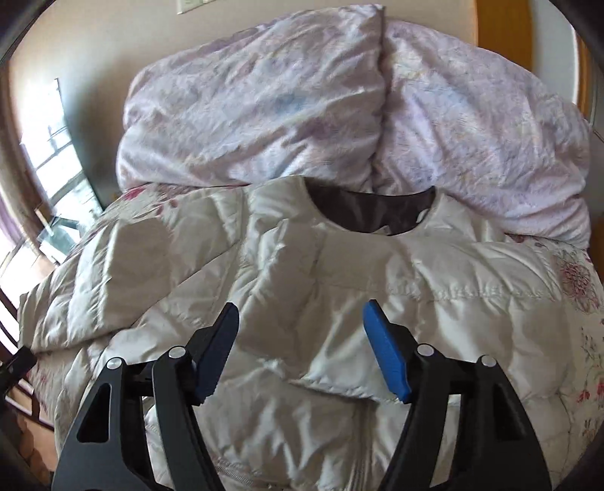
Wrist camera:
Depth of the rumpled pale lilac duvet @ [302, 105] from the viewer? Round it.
roughly 13 in

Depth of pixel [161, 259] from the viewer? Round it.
roughly 10 in

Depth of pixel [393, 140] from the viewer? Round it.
roughly 13 in

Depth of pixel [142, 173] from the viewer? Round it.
roughly 17 in

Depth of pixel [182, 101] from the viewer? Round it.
roughly 15 in

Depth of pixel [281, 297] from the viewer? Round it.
roughly 7 in

